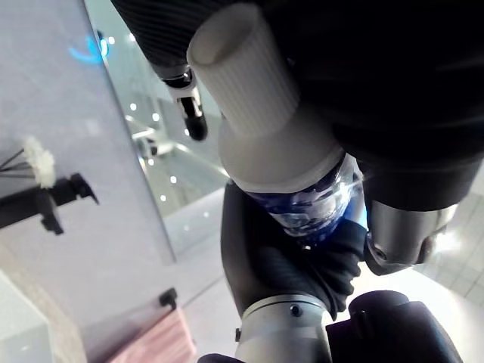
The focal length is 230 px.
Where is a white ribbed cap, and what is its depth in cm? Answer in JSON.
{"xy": [232, 54], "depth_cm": 5.4}
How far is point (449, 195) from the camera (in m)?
0.07
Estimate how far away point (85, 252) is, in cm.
55.5
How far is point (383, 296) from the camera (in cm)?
14.3
